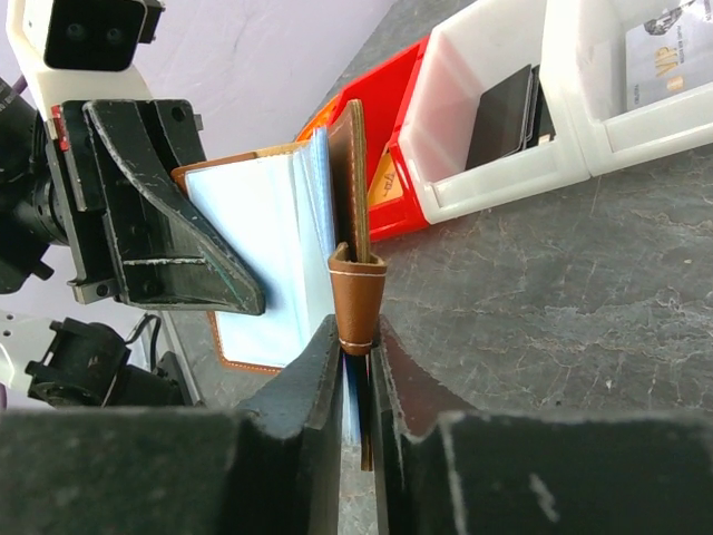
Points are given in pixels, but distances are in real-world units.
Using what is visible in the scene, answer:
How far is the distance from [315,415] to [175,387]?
531mm

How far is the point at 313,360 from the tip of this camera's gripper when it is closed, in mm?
46

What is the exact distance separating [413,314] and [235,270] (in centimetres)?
20.0

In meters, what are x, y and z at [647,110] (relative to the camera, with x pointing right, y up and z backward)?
(0.155, 0.084, -0.253)

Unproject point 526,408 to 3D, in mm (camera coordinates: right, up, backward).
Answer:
(94, -78, -263)

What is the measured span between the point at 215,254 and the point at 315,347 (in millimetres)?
96

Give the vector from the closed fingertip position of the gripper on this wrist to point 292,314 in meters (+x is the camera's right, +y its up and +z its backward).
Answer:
(-0.024, -0.001, -0.032)

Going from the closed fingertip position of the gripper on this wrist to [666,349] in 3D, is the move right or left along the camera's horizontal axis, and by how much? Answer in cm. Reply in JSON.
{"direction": "right", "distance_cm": 15.0}

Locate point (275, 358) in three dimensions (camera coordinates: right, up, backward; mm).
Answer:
(-34, -38, -202)

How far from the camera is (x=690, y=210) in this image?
257mm

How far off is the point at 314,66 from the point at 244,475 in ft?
2.880

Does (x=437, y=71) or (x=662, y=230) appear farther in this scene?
(x=437, y=71)

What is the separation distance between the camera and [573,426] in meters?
0.034

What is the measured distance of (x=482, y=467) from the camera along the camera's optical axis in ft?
0.105

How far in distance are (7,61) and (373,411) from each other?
0.769 meters

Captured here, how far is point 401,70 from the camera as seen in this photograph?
0.454 meters

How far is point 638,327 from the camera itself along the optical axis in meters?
0.243

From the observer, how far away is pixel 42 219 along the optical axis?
277 millimetres

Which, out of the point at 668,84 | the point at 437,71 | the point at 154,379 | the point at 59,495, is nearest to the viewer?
the point at 59,495

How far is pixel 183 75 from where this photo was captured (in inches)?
29.33

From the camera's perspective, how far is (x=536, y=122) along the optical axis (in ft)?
1.236

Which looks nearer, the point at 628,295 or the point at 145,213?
the point at 145,213

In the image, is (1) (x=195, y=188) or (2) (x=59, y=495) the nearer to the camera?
(2) (x=59, y=495)

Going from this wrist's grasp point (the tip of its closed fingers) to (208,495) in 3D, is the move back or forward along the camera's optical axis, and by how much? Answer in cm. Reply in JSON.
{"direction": "back", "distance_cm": 11.7}

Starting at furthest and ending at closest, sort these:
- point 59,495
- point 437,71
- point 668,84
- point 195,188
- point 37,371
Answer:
point 37,371, point 437,71, point 668,84, point 195,188, point 59,495

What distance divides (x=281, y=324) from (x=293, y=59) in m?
0.734

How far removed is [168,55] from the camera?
72.9 cm
